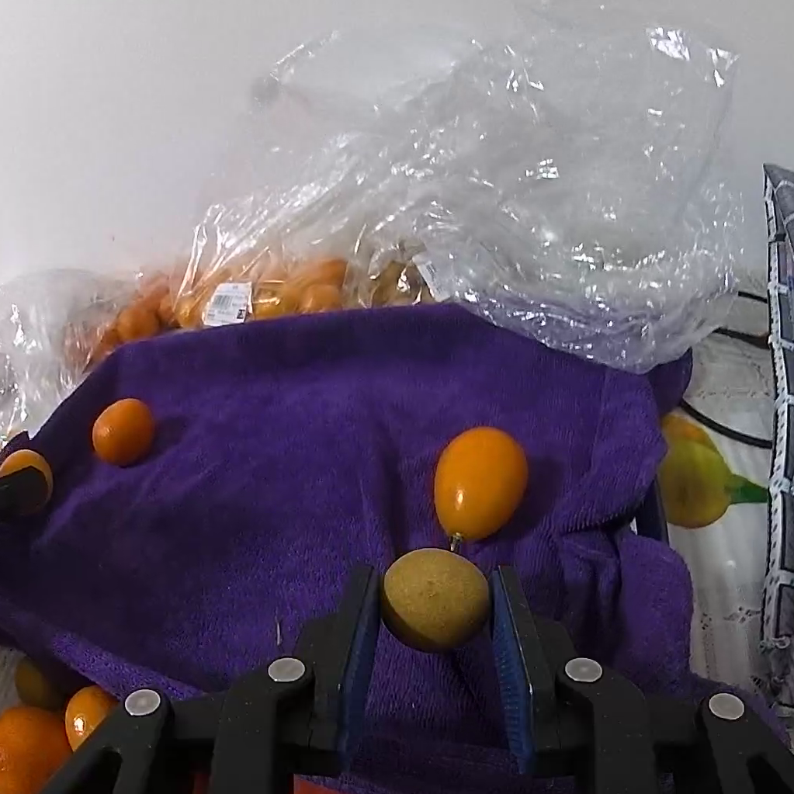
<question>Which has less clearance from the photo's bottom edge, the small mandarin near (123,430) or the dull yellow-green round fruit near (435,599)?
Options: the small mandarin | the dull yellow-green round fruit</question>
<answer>the dull yellow-green round fruit</answer>
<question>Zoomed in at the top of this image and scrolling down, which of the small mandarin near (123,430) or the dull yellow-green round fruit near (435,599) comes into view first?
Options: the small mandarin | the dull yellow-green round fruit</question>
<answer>the small mandarin</answer>
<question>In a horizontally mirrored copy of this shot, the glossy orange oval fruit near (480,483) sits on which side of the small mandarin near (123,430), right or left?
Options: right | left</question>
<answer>left</answer>
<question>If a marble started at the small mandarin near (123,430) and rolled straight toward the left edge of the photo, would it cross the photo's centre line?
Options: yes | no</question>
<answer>no</answer>
